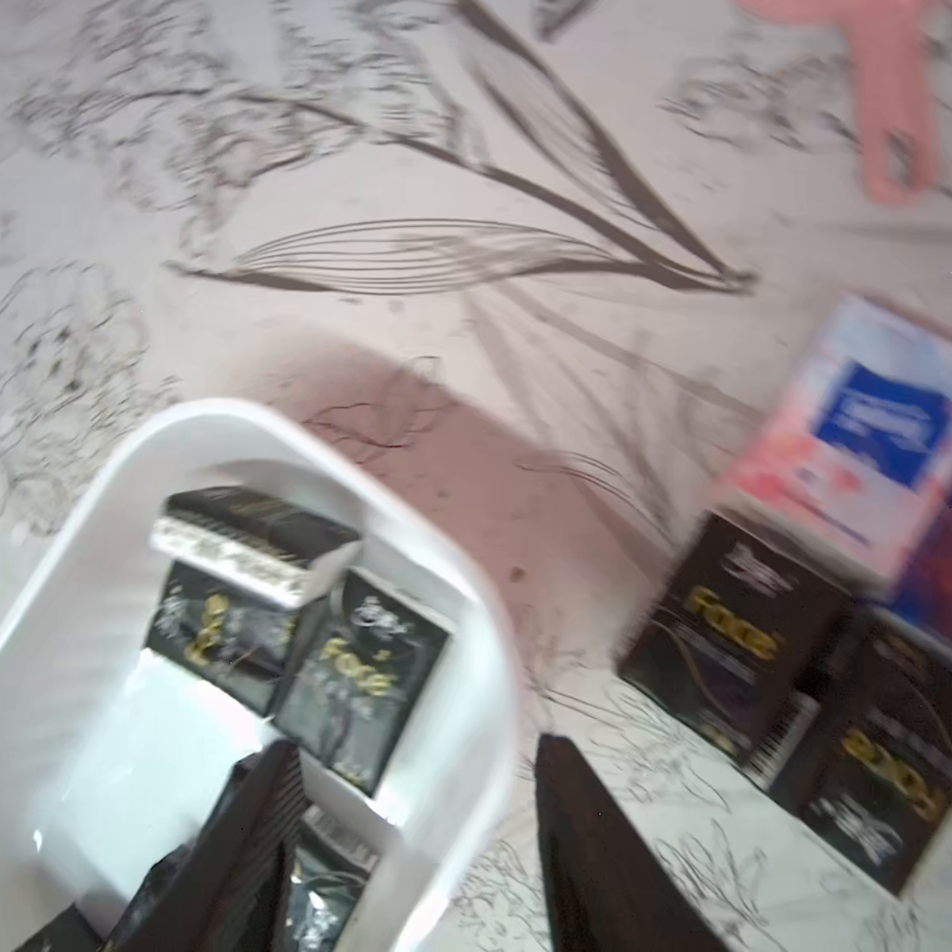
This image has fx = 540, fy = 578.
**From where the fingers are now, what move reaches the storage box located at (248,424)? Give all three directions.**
6.2cm to the left, 1.6cm up and 11.3cm forward.

